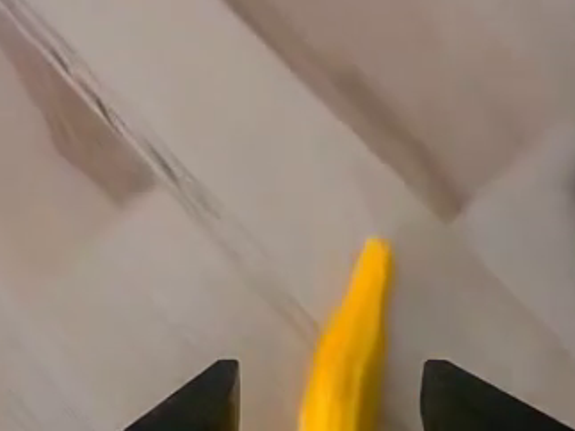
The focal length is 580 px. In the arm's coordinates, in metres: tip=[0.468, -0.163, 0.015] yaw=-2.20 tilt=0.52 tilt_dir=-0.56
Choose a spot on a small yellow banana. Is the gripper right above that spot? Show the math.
Small yellow banana: pixel (342, 392)
Spot straight below the gripper: (339, 391)
Error right in the picture ≈ 0.001 m
Error up in the picture ≈ -0.001 m
Picture right, in the arm's axes = (cos(yaw), sin(yaw)) = (cos(-2.20), sin(-2.20)) = (-0.589, -0.808)
Picture up, in the arm's axes = (-sin(yaw), cos(yaw)) = (0.808, -0.589)
Move = error right × picture right + error up × picture up = 0.001 × (-0.589, -0.808) + (-0.001) × (0.808, -0.589) = (-0.001, 0.000) m
Goal = tip + move = (0.468, -0.163) + (-0.001, 0.000) = (0.467, -0.163) m
Length of the move = √((-0.001)² + 0.000²) = 0.001 m
Lined up (within 0.02 m)? 0.001 < 0.02, so yes
